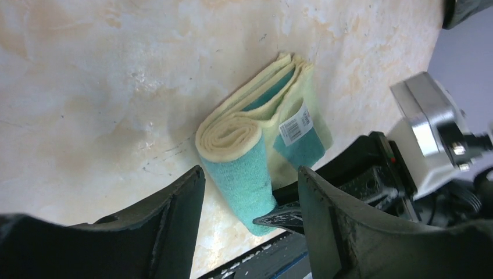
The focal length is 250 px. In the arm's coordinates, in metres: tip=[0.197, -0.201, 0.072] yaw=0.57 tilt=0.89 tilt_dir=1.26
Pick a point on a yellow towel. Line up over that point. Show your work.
Yellow towel: pixel (235, 136)
Spot straight below the gripper: (220, 157)
Gap right in the image ≈ 0.016 m
Gap up in the image ≈ 0.011 m
Image right, in the arm's axes = (cos(yaw), sin(yaw)) = (cos(0.57), sin(0.57)) = (0.842, 0.540)
Image up, in the arm's axes = (-sin(yaw), cos(yaw)) = (-0.540, 0.842)
Move = gap right * image right + gap up * image up = 0.016 * (0.842, 0.540) + 0.011 * (-0.540, 0.842) = (0.008, 0.018) m
Goal = tip + move = (0.197, -0.201) + (0.008, 0.018) = (0.205, -0.183) m
Length of the move = sqrt(0.008^2 + 0.018^2) = 0.01970 m
Already lined up (within 0.02 m)? 0.01970 < 0.02, so yes
